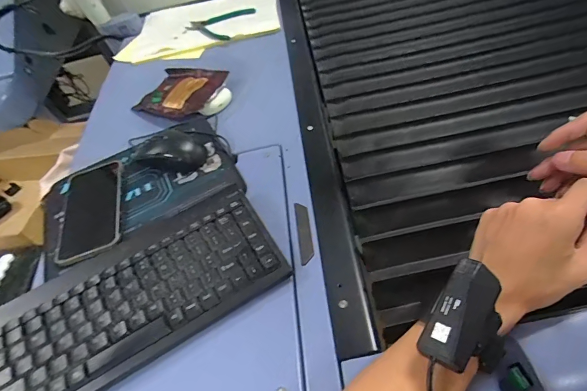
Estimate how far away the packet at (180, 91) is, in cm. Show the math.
Edge pixels: (131, 108), (228, 71)
Physical size parallel to the image plane: about 18.7 cm
Apparent size = sqrt((228 - 131)^2 + (108 - 71)^2) = 104 px
Focal length: about 370 px
Distance from the camera = focal length * physical size / apparent size = 370 * 18.7 / 104 = 66.5 cm
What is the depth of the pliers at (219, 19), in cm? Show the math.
Edge pixels: (185, 28), (256, 10)
Physical size parallel to the image plane: about 15.7 cm
Apparent size = sqrt((256 - 185)^2 + (28 - 10)^2) = 73 px
Distance from the camera = focal length * physical size / apparent size = 370 * 15.7 / 73 = 79.6 cm
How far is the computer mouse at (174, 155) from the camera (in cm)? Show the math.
Edge pixels: (140, 144), (208, 158)
Physical size parallel to the image plane: about 9.7 cm
Apparent size = sqrt((208 - 140)^2 + (158 - 144)^2) = 69 px
Distance from the camera = focal length * physical size / apparent size = 370 * 9.7 / 69 = 52.0 cm
